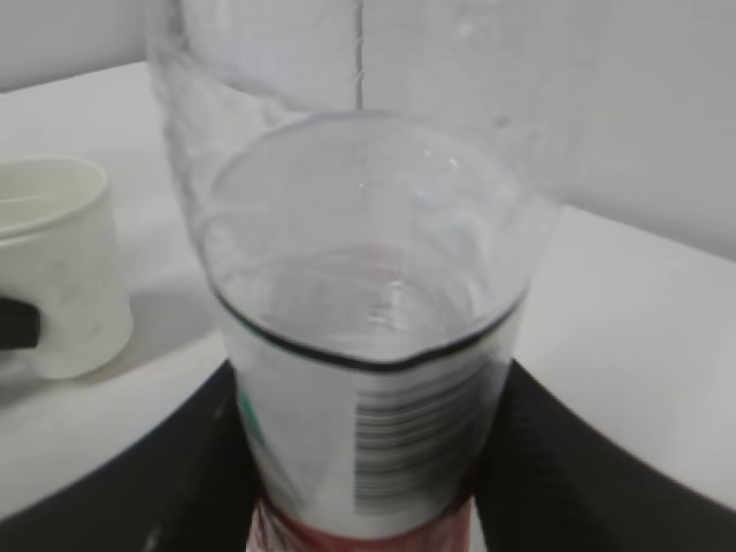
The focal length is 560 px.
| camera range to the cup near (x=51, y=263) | 251 millimetres |
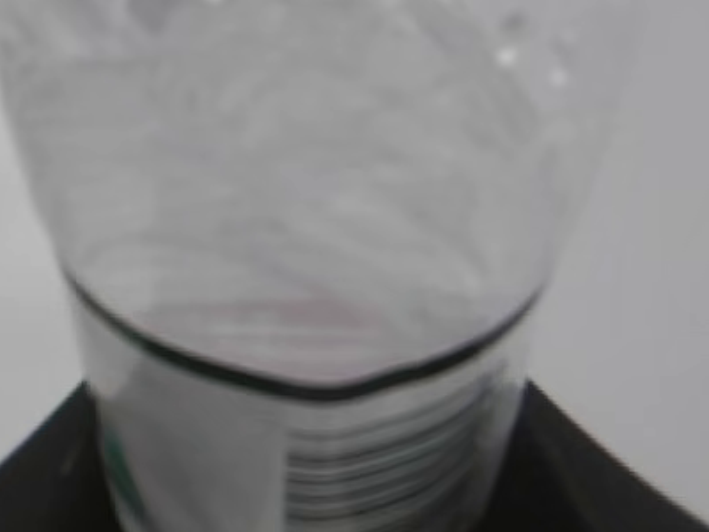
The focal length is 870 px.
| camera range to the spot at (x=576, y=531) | 79 millimetres |
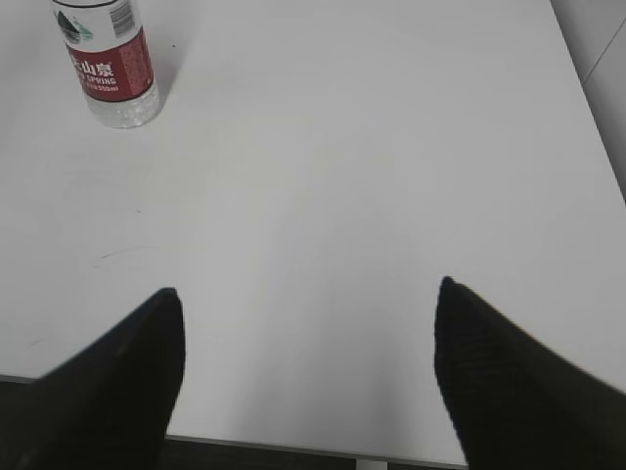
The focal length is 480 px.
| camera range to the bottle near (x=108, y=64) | 391 millimetres |
